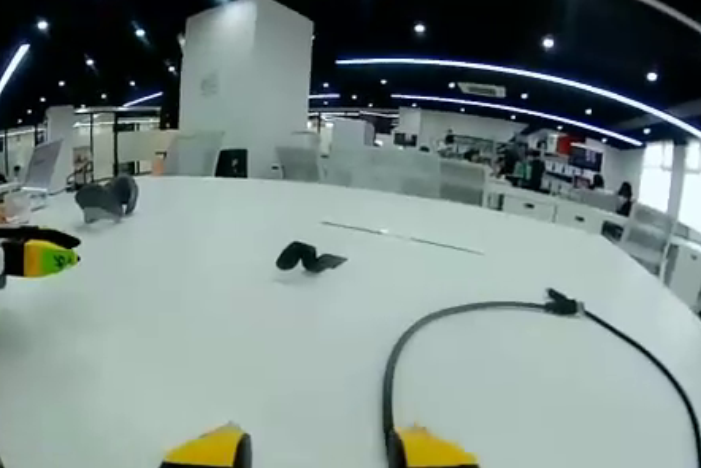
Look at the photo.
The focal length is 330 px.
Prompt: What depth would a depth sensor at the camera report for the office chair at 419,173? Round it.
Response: 1.24 m

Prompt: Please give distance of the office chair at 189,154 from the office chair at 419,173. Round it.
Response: 1.24 m

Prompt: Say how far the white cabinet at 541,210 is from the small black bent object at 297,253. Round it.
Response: 2.36 m

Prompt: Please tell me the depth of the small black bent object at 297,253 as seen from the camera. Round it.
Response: 0.36 m

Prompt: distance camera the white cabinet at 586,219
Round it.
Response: 1.83 m

